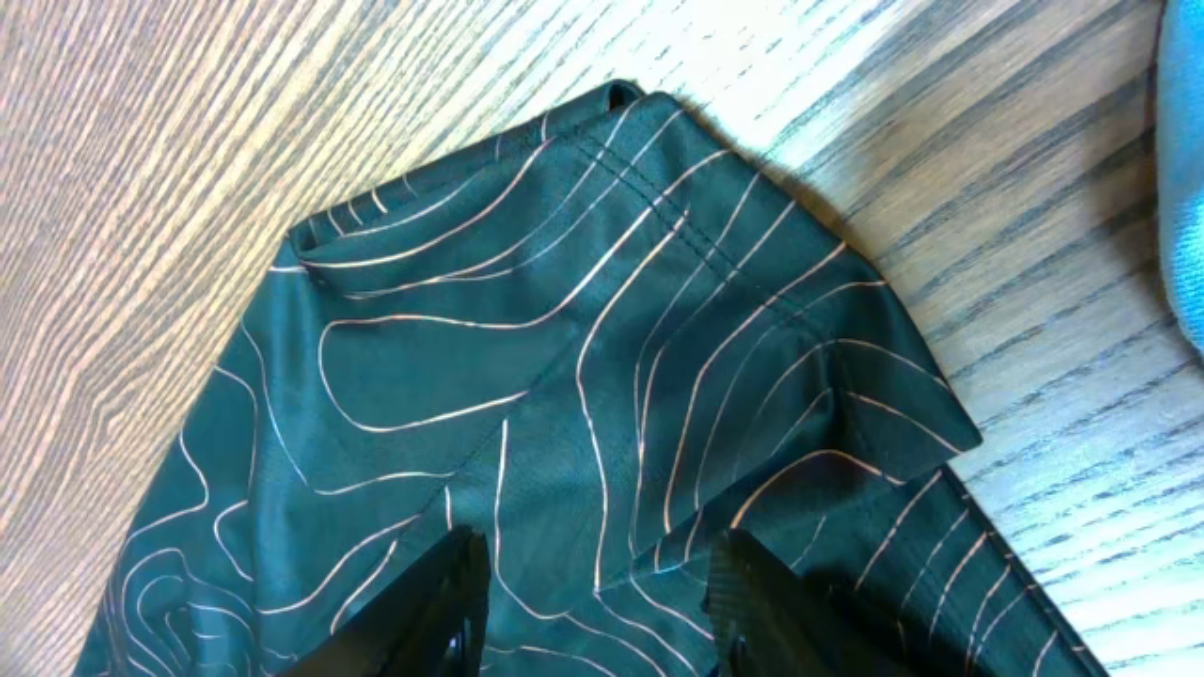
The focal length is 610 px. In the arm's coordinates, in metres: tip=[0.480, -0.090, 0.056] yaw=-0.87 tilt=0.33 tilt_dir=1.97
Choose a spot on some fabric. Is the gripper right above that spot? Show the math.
Fabric: at (570, 356)
Where the gripper would land: (670, 413)
Gap right in the image ≈ -0.026 m
Gap up in the image ≈ 0.011 m
Image right, in the arm's axes = (cos(yaw), sin(yaw)) = (cos(-0.87), sin(-0.87)) = (0.645, -0.764)
Image up, in the arm's axes = (-sin(yaw), cos(yaw)) = (0.764, 0.645)
Move = gap right × image right + gap up × image up = -0.026 × (0.645, -0.764) + 0.011 × (0.764, 0.645) = (-0.008, 0.027) m
New position = tip + move = (0.480, -0.090) + (-0.008, 0.027) = (0.472, -0.063) m
Distance to move = √((-0.008)² + 0.027²) = 0.028 m
Lined up (within 0.02 m)? 0.028 ≥ 0.02, so no
